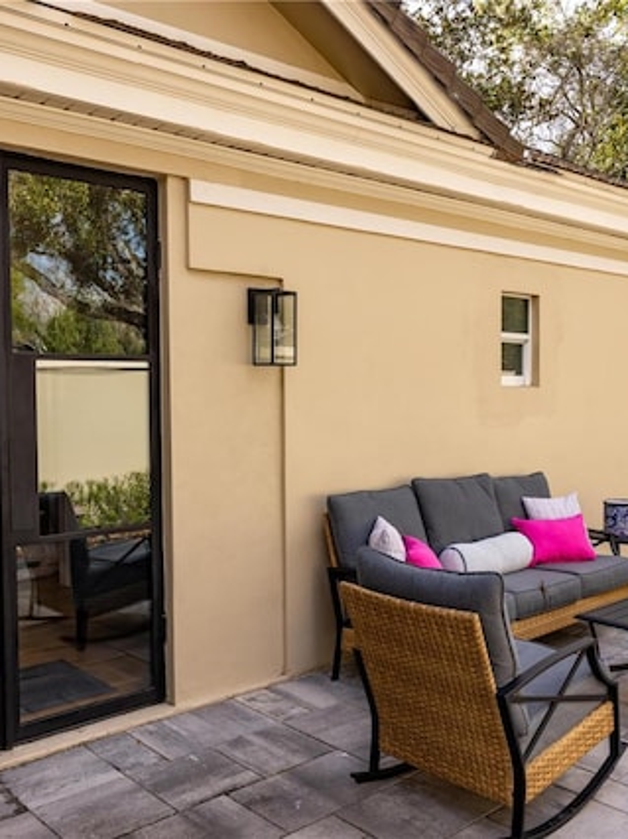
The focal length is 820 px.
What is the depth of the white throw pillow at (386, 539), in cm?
486.7
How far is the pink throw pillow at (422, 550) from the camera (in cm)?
493.0
